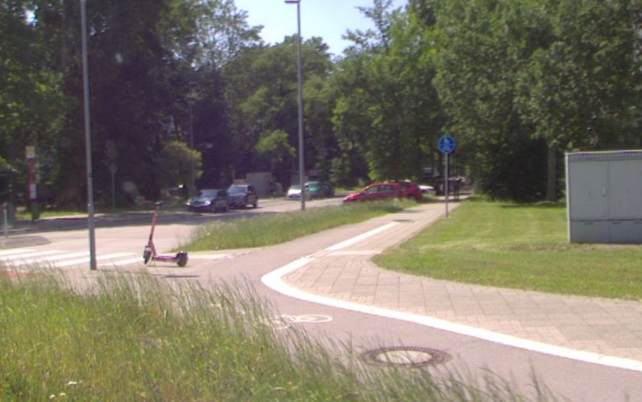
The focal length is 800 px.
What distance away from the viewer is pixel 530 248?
50.6ft

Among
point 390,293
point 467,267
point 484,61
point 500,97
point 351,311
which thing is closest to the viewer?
point 351,311

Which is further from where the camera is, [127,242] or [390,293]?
[127,242]

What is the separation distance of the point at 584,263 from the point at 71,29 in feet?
130

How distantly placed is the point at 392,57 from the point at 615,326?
48.3 metres

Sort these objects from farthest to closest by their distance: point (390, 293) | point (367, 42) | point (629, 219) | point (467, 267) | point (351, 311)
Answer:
point (367, 42) → point (629, 219) → point (467, 267) → point (390, 293) → point (351, 311)

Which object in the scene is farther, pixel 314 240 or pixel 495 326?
pixel 314 240

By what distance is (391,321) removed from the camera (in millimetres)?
8432

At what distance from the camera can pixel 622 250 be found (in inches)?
556

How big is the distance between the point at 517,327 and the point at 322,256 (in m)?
7.95

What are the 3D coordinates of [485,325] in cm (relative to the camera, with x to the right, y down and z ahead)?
(159, 117, 808)

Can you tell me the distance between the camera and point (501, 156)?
48362 mm

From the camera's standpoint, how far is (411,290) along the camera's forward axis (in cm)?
1045

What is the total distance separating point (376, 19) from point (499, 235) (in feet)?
135

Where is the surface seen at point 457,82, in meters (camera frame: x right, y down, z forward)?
(6.77, -5.71, 40.70)

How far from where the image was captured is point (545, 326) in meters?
7.93

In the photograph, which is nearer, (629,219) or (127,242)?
(629,219)

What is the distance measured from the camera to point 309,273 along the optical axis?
12.8 meters

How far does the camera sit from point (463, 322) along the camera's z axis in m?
8.33

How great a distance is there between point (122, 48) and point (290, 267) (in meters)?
35.5

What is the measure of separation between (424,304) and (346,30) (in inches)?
2018

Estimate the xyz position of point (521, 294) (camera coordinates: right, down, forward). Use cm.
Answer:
(237, 107, 980)

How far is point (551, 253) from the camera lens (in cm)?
1443
